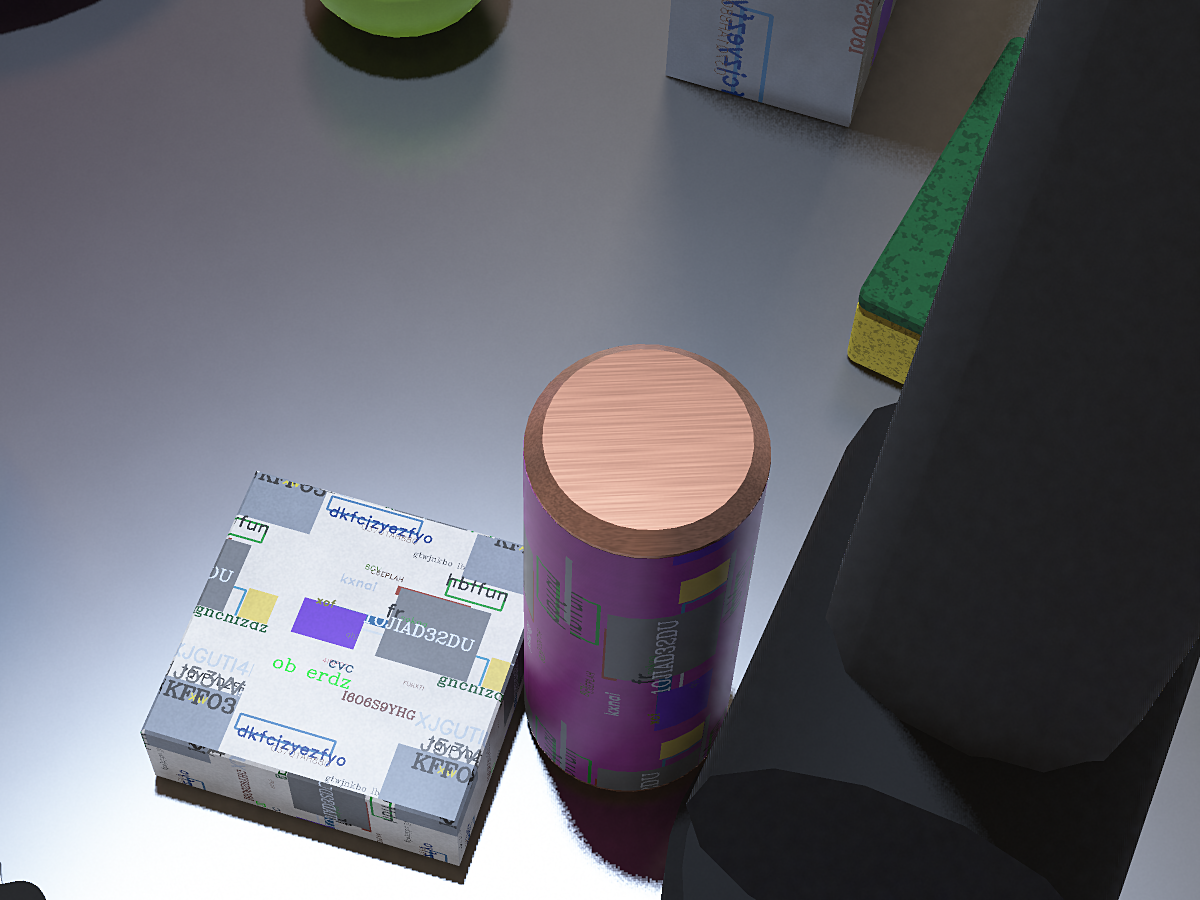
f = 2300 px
Prompt: Estimate the distance from the camera to the point at (x=669, y=659). I need it in centimetres.
Response: 52.1 centimeters

Prompt: Please determine how far apart the box located at (x=347, y=668) and the can located at (x=637, y=560) are. I need it in centimetres.
Response: 12.3 centimeters

Prompt: Give the depth of the can located at (x=637, y=560) relative to the camera. I need it in centimetres.
Response: 47.8 centimeters

